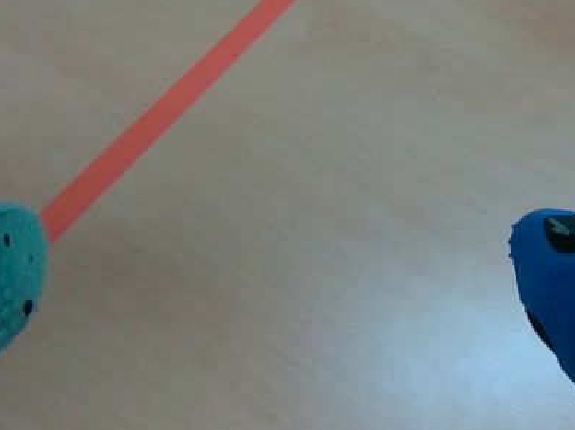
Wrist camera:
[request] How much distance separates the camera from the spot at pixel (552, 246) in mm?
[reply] 96
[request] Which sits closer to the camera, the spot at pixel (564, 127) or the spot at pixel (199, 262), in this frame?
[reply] spot at pixel (199, 262)
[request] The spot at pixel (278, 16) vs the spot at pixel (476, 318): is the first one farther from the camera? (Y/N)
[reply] Y
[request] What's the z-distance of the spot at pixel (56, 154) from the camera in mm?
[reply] 356
